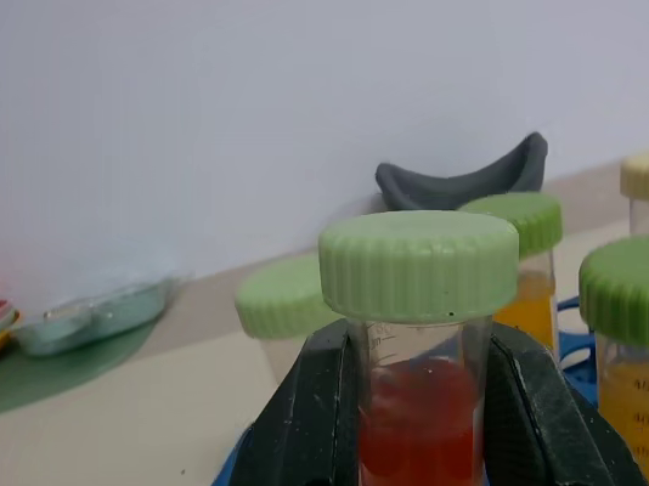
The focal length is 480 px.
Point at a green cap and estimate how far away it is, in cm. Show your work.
Pixel: (404, 266)
Endpoints: (321, 266), (517, 266)
Apparent size = 517 − 321 = 196 px
Actual size ≈ 3.0 cm
Distance from the camera = focal length × actual size ÷ apparent size = 480 × 3.0 ÷ 196 = 7.3 cm
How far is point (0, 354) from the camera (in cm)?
49.4
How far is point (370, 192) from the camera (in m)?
0.575
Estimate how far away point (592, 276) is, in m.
0.107
